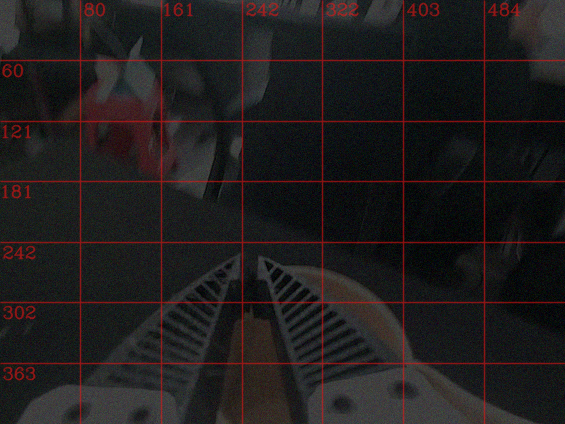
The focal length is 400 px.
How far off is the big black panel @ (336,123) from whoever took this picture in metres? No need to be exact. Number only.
0.56

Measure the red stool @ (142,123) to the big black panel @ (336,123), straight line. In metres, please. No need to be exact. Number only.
0.96

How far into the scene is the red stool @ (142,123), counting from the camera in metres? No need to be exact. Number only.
1.34

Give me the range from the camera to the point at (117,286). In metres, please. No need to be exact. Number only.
0.40

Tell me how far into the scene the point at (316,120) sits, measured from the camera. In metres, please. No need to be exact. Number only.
0.58

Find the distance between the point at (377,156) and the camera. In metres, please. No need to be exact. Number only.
0.55

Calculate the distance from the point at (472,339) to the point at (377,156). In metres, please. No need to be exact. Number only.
0.27

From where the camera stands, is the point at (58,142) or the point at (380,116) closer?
point at (380,116)

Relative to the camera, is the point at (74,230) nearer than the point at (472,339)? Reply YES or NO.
NO

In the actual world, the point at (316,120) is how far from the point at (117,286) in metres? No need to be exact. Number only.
0.34

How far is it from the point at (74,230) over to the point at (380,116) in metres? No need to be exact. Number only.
0.40

